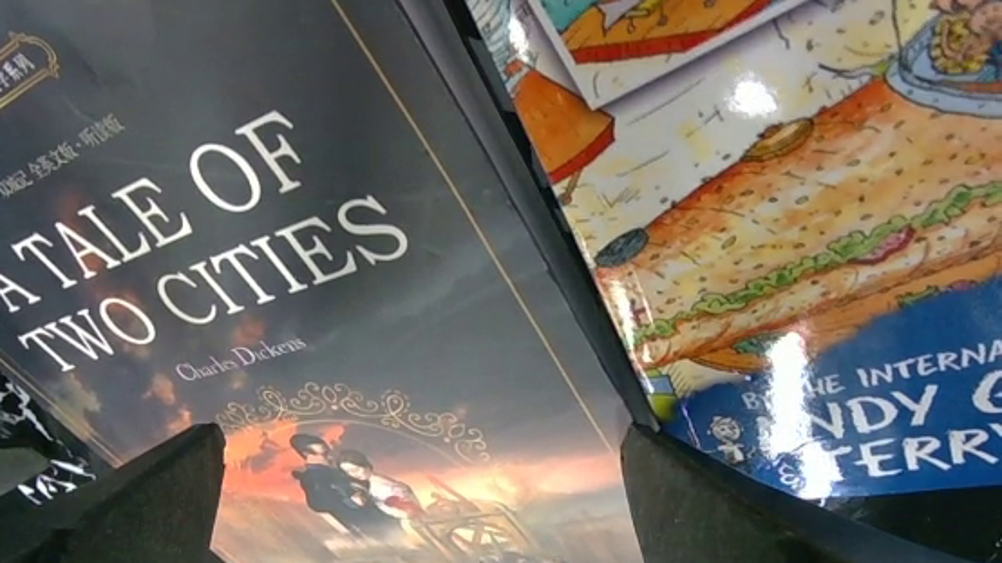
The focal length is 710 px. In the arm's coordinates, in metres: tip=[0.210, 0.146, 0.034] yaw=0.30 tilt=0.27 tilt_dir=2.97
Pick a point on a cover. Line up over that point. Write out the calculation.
Cover: pixel (163, 152)
Going straight down, the gripper lands at: (430, 418)
Offset right in the image ≈ -0.046 m
Offset up in the image ≈ 0.058 m
Image right, in the arm's axes = (cos(yaw), sin(yaw)) = (cos(0.30), sin(0.30)) = (0.955, 0.296)
Image up, in the arm's axes = (-sin(yaw), cos(yaw)) = (-0.296, 0.955)
Move = offset right * image right + offset up * image up = -0.046 * (0.955, 0.296) + 0.058 * (-0.296, 0.955) = (-0.061, 0.042) m
Goal = tip + move = (0.210, 0.146) + (-0.061, 0.042) = (0.149, 0.188) m
Distance to move = sqrt((-0.061)^2 + 0.042^2) = 0.074 m
Lined up before moving (within 0.02 m)? 0.074 >= 0.02, so no
